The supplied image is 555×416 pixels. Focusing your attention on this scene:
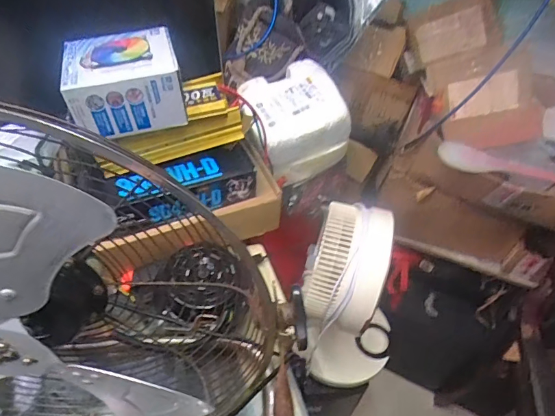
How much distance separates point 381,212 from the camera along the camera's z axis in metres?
0.827

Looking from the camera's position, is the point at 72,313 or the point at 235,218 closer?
the point at 72,313

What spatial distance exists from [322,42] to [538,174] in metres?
0.538

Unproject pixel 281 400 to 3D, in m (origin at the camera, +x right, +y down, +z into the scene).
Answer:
(0.004, 0.167, 0.347)

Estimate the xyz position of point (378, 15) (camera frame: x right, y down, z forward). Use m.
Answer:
(0.219, -0.418, 0.896)

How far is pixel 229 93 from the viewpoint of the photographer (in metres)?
0.654

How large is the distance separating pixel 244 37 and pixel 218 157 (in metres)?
0.568

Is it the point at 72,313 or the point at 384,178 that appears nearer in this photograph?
the point at 72,313

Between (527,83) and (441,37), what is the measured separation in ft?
0.690

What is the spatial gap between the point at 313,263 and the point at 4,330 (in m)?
0.527

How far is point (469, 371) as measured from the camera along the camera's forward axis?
1208 millimetres

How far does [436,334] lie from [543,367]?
295 millimetres

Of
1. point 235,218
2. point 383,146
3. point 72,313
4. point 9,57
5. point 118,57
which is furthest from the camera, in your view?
point 383,146

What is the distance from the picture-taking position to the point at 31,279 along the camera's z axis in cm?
27.5

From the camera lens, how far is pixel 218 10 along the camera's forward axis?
106.7cm

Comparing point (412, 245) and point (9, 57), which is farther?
point (412, 245)

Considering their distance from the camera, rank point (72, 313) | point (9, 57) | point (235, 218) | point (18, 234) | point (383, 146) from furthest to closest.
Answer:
point (383, 146)
point (9, 57)
point (235, 218)
point (72, 313)
point (18, 234)

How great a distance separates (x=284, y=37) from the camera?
3.565ft

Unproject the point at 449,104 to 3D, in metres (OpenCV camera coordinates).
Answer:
(0.394, -0.237, 0.944)

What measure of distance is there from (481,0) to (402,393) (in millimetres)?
1254

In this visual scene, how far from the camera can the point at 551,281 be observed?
2.832 feet

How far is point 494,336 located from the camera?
3.850 feet

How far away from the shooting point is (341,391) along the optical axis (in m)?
1.026
